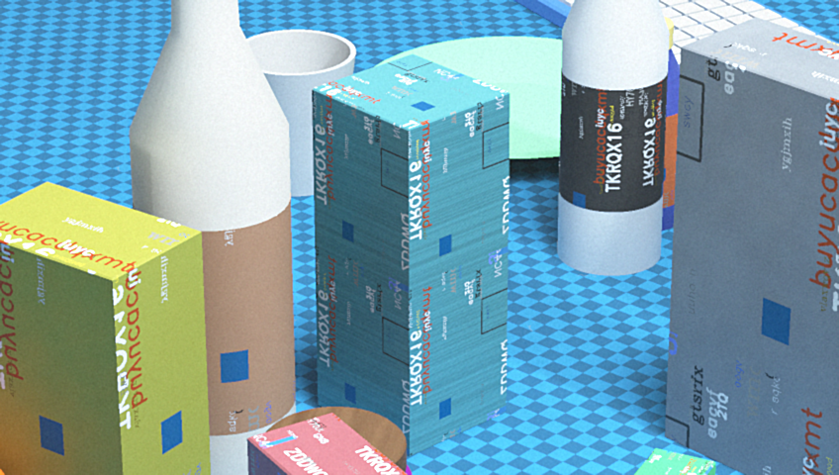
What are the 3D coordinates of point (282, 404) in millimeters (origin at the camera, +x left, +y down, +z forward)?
(67, 82, 1392)

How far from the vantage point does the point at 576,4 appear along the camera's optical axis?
1.581 metres

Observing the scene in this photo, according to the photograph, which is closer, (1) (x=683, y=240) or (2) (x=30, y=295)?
(2) (x=30, y=295)

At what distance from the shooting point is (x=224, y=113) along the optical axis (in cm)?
131.6

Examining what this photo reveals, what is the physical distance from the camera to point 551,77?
1.878 meters

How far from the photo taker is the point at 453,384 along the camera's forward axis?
1.444 metres

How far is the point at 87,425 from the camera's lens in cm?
128.3

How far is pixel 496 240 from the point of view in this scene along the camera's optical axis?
4.696 feet

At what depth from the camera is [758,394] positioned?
1.398 metres

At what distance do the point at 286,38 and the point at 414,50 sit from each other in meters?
0.163

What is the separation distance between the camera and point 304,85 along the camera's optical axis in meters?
1.684

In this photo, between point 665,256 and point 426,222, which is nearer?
point 426,222

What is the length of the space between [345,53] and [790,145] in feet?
1.498

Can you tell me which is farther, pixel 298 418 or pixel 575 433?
pixel 575 433

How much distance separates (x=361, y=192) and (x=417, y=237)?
3.8cm

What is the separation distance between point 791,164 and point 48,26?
0.788 metres

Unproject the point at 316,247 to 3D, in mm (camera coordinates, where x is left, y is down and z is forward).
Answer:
(53, 5, 1445)
